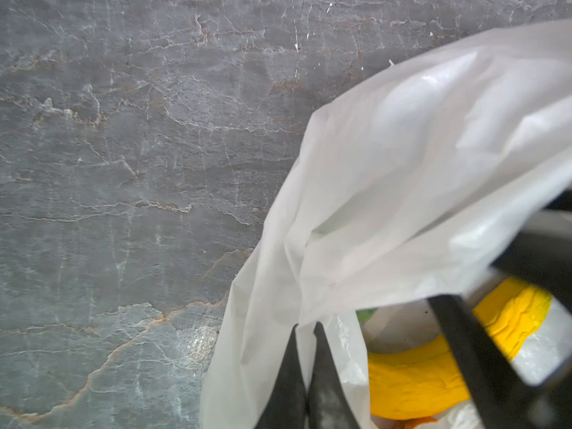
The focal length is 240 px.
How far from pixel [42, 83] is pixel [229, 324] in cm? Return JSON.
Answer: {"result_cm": 19.4}
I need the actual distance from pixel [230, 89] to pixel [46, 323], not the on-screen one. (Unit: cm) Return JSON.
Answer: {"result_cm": 17.9}
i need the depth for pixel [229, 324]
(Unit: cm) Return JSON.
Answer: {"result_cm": 16.3}
